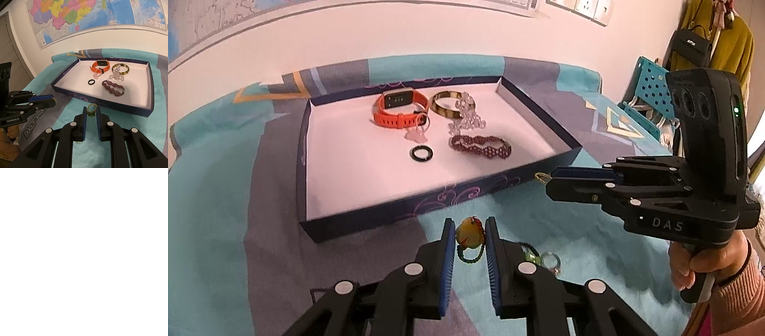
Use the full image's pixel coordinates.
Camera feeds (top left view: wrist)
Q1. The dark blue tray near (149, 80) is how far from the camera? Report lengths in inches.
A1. 6.3 in

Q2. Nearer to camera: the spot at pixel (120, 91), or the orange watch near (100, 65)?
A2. the spot at pixel (120, 91)

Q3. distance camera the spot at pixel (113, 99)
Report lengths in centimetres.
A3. 17.5 cm

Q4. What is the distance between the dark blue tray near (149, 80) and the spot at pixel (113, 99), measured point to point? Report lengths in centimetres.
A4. 12.0 cm

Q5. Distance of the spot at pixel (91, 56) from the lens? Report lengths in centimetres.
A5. 39.1 cm

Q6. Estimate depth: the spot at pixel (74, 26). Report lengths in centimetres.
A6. 33.7 cm

